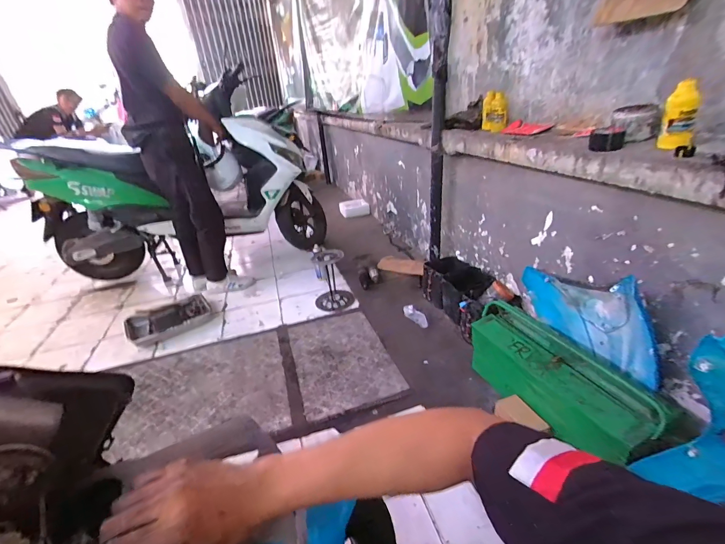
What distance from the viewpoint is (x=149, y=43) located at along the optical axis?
152.9cm

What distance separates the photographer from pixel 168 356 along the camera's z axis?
4.942 ft

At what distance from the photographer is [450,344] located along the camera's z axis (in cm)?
147.4

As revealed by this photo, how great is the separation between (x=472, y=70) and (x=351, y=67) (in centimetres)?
118.4

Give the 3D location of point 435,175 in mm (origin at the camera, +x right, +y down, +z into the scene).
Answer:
(360, -480, 1658)

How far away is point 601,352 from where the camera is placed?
1046 millimetres

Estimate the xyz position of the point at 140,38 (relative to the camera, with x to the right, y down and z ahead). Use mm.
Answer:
(-988, -1038, 1490)

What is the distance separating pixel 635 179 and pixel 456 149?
0.780 meters

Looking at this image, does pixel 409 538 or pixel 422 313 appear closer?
pixel 409 538

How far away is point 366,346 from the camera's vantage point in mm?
1465

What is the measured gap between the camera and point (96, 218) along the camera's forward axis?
1931 mm

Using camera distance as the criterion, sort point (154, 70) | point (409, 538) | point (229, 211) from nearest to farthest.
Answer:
point (409, 538) → point (154, 70) → point (229, 211)

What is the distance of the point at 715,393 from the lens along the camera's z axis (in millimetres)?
615

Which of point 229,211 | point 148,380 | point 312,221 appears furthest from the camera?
point 312,221

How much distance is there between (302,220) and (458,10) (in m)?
1.472

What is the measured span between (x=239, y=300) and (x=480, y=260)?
1.301 metres

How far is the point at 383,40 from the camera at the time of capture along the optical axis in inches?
76.60

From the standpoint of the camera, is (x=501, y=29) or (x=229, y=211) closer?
(x=501, y=29)

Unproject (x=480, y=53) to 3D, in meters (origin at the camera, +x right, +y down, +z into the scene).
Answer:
(0.550, -1.019, 1.564)

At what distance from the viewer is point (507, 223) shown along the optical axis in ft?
4.451

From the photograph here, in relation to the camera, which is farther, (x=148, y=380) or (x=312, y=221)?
(x=312, y=221)

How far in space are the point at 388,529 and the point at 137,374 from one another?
1.251 metres

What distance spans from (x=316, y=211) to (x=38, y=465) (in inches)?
87.08
